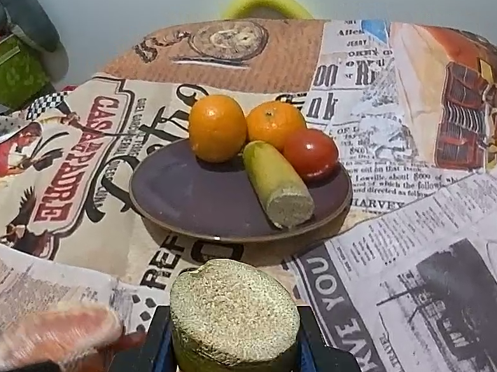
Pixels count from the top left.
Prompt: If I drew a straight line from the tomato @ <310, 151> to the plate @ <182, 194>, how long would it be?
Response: 12.0 centimeters

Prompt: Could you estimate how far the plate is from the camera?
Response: 35.2 centimeters

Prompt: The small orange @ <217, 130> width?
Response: 5.5 centimeters

